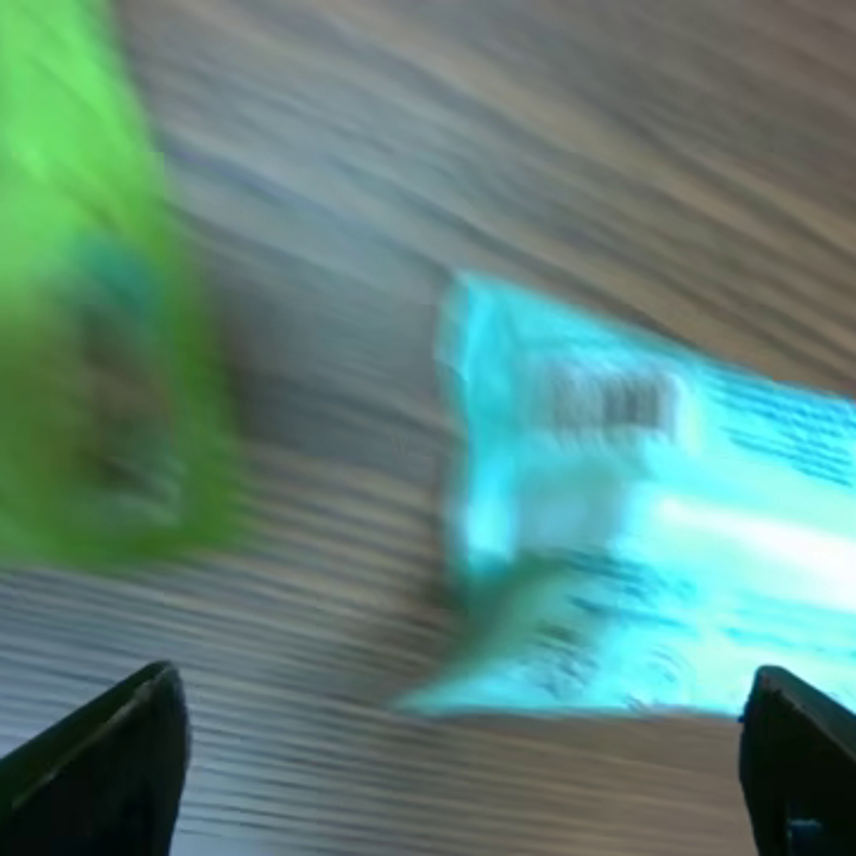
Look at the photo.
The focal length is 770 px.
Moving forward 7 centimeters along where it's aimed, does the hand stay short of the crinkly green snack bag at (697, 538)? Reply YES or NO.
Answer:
NO.
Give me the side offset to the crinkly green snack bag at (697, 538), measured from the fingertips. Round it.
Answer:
Close to 4 centimeters to the right.
